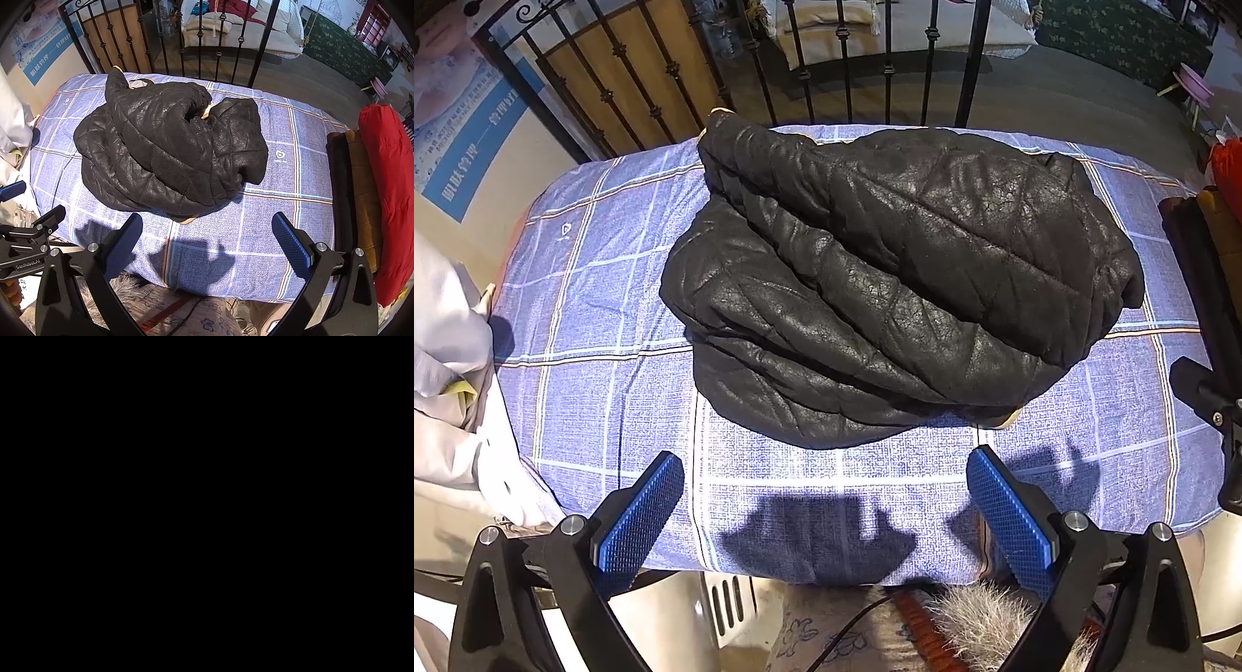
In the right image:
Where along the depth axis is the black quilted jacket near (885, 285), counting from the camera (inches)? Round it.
9 in
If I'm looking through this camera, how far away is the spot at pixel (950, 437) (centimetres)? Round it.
31 cm
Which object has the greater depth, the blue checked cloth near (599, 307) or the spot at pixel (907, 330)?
the blue checked cloth near (599, 307)
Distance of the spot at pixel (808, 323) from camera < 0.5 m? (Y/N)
Y
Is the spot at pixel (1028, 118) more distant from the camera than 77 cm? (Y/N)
Y
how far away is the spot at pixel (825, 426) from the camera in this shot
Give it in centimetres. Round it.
30 cm
